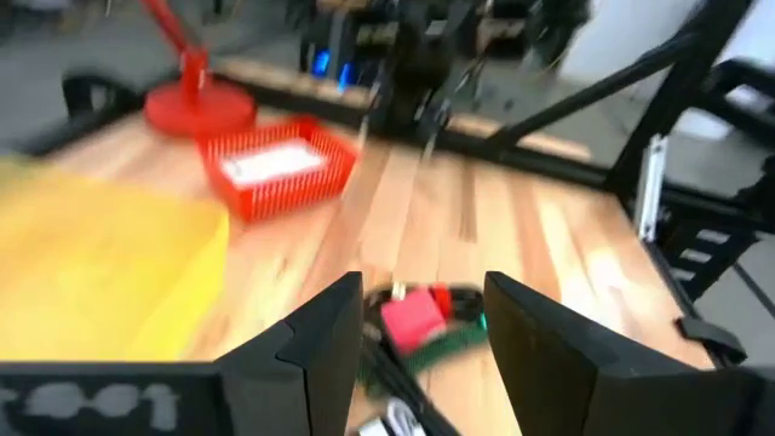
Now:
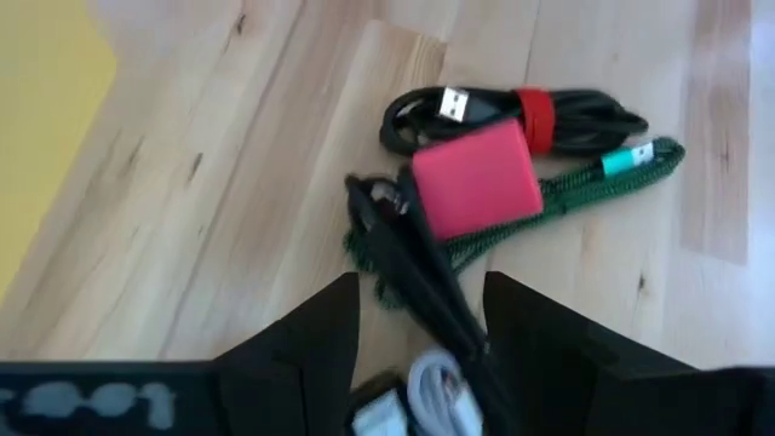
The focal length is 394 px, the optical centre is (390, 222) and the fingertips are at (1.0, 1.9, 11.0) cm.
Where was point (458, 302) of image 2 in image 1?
[411, 377]
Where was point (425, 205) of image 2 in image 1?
[388, 329]
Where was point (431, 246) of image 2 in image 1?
[395, 351]
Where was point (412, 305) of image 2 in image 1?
[386, 385]
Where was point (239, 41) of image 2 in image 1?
[285, 273]
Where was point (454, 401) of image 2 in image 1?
[414, 428]
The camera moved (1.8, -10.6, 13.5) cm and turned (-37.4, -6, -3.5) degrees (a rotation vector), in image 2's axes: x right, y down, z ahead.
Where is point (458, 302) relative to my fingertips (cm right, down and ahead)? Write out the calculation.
Match in image 1: (411, 377)
Lens distortion: small
With the camera's turn undone = (411, 377) rotated by (37.4, 6, 3.5) degrees = (452, 112)
Shift in y = 112 - 302 = -190 px
Pixels from centre = 112 - 222 = -110 px
Depth = (focal length * move down - pixels from centre * move ahead) / shift = (394 * (-10.6) - (-110) * 13.5) / (-190) = (-4176.4 - (-1485)) / (-190) = -2691.4 / (-190) = 14.2 cm
Right of the camera = (x - centre x) * depth / focal length = (458 - 390) * 14.2 / 394 = 2.5 cm
Down from the camera = (y - centre y) * depth / focal length = (302 - 222) * 14.2 / 394 = 2.9 cm
From the fingertips = (right, down, depth) - fingertips = (2.5, 2.9, 14.2) - (1.0, 1.9, 11.0) = (1.5, 1.0, 3.2) cm
Is that point where the fingertips would close? no
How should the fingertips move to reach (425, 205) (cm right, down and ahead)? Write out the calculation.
Match in image 1: (388, 329)
Lens distortion: small
With the camera's turn undone = (388, 329) rotated by (37.4, 6, 3.5) degrees = (433, 62)
Shift in y = 62 - 205 = -143 px
Pixels from centre = 62 - 222 = -160 px
Depth = (focal length * move down - pixels from centre * move ahead) / shift = (394 * (-10.6) - (-160) * 13.5) / (-143) = (-4176.4 - (-2160)) / (-143) = -2016.4 / (-143) = 14.1 cm
Right of the camera = (x - centre x) * depth / focal length = (425 - 390) * 14.1 / 394 = 1.3 cm
Down from the camera = (y - centre y) * depth / focal length = (205 - 222) * 14.1 / 394 = -0.6 cm
From the fingertips = (right, down, depth) - fingertips = (1.3, -0.6, 14.1) - (1.0, 1.9, 11.0) = (0.3, -2.5, 3.1) cm
Is that point where the fingertips would close? no
